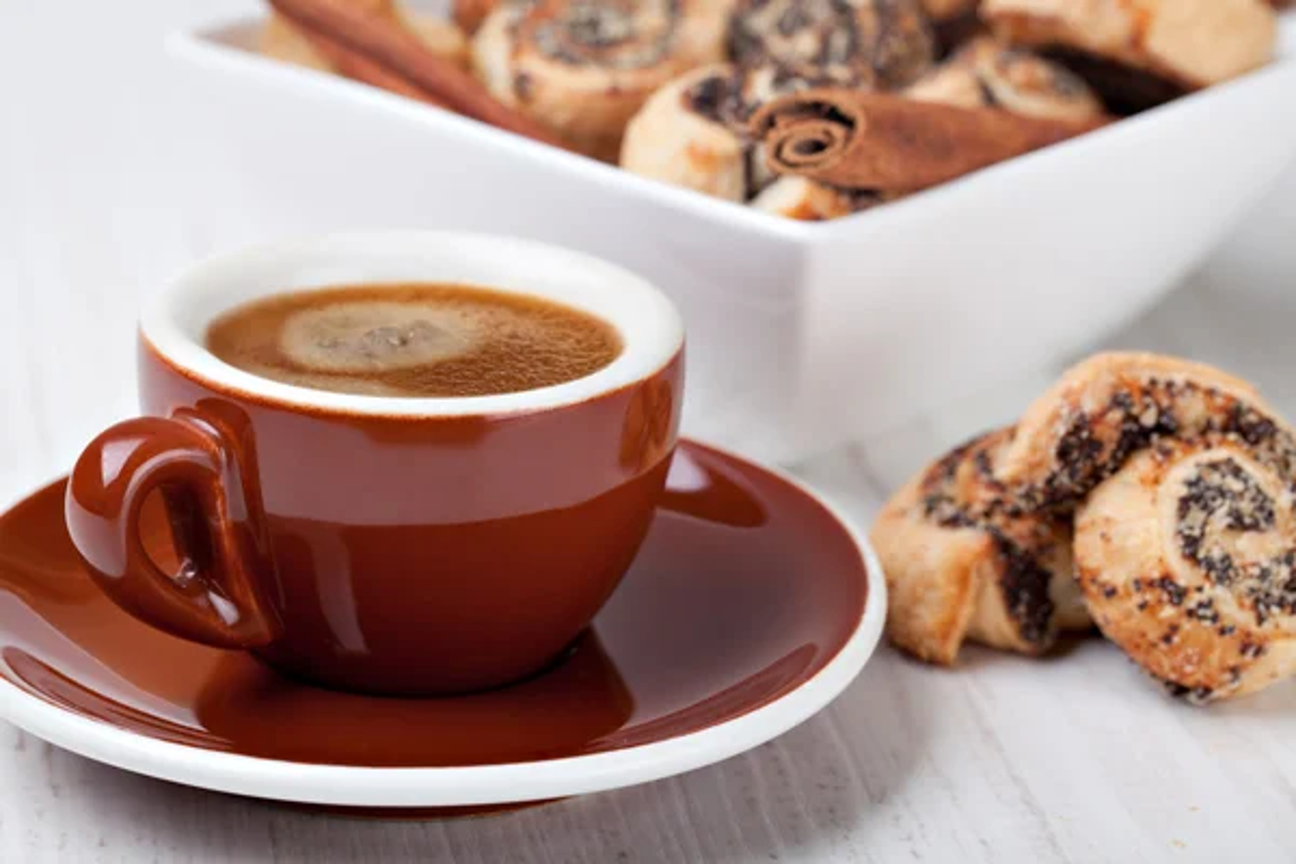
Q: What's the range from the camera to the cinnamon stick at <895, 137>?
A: Approximately 42.5 centimeters
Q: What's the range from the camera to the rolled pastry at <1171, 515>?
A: Approximately 36.7 centimeters
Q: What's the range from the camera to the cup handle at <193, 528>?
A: Approximately 34.0 centimeters
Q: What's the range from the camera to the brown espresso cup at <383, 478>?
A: Approximately 33.0 centimeters
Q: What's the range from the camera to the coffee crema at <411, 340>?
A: Approximately 35.1 centimeters
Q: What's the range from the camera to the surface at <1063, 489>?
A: Approximately 37.8 centimeters
